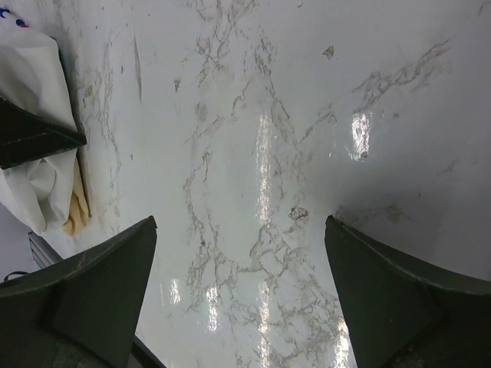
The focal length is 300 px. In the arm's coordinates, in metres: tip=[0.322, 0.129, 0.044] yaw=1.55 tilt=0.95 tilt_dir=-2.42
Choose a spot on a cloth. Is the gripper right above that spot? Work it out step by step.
Cloth: at (36, 188)
Going straight down, the gripper lands at: (281, 211)
Offset right in the image ≈ -0.314 m
Offset up in the image ≈ -0.026 m, ignoring height (the point only appears above the landing spot because of the viewpoint)
Image right, in the arm's axes = (cos(yaw), sin(yaw)) = (cos(1.55), sin(1.55)) = (0.021, 1.000)
Image up, in the arm's axes = (-sin(yaw), cos(yaw)) = (-1.000, 0.021)
Move = offset right × image right + offset up × image up = -0.314 × (0.021, 1.000) + (-0.026) × (-1.000, 0.021) = (0.019, -0.315) m
New position = tip + move = (0.322, 0.129) + (0.019, -0.315) = (0.341, -0.186) m
Distance to move = √(0.019² + (-0.315)²) = 0.316 m
Lined up (within 0.02 m)? 0.316 ≥ 0.02, so no
